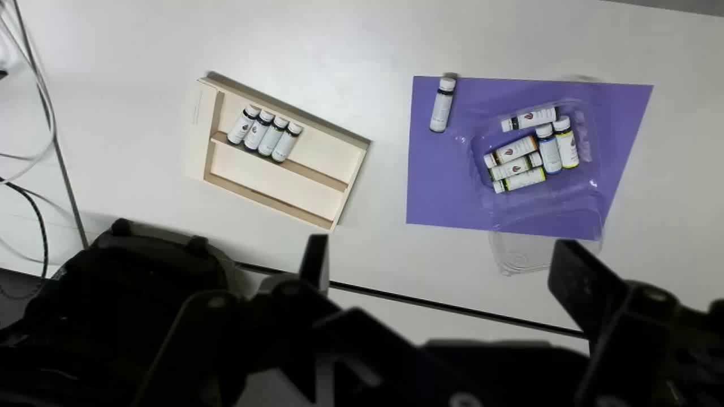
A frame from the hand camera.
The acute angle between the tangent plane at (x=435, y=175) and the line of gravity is 89 degrees.
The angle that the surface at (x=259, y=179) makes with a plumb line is 90 degrees.
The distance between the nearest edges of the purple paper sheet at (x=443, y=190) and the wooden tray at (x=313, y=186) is 6.7 cm.
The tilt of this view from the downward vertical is 32 degrees.
